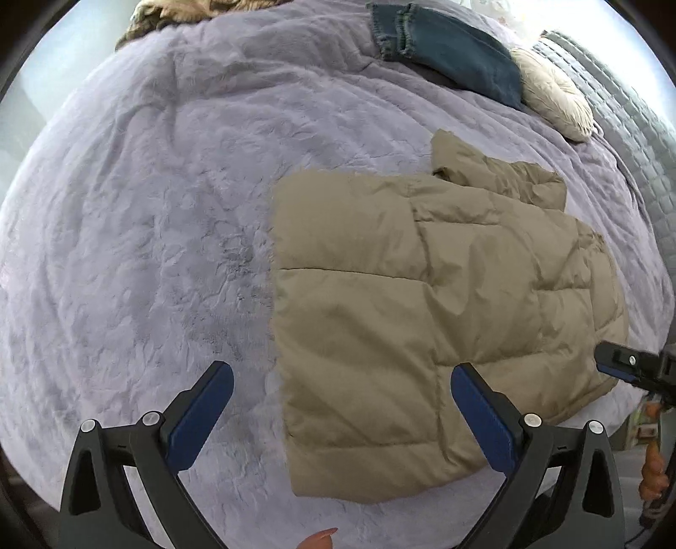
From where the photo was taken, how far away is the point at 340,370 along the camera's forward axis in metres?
0.159

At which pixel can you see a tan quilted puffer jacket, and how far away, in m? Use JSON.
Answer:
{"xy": [431, 304], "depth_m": 0.178}

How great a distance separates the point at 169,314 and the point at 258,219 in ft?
0.427

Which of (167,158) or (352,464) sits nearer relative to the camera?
(352,464)

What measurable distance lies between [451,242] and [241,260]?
0.615 feet

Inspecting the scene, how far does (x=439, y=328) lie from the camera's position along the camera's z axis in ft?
0.572

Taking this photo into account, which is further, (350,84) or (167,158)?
(350,84)

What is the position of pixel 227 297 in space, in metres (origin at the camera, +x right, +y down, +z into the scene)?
(-0.103, 0.009, 0.222)

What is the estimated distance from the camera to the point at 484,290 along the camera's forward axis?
0.594ft

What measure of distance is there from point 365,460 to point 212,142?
371mm

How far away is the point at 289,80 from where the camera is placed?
321 mm

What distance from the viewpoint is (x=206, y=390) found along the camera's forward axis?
0.268 feet

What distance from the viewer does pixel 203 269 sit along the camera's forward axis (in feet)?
0.738

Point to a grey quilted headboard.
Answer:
[633, 139]

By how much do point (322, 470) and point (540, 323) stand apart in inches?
8.30

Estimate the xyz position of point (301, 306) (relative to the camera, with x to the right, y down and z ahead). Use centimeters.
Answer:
(-2.5, 1.2, 16.9)

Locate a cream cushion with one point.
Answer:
(553, 105)

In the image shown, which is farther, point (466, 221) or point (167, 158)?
point (167, 158)

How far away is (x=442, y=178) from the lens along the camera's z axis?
267 mm

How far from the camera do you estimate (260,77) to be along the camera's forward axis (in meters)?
0.303

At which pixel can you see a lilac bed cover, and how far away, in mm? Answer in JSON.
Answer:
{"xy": [148, 237], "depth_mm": 221}
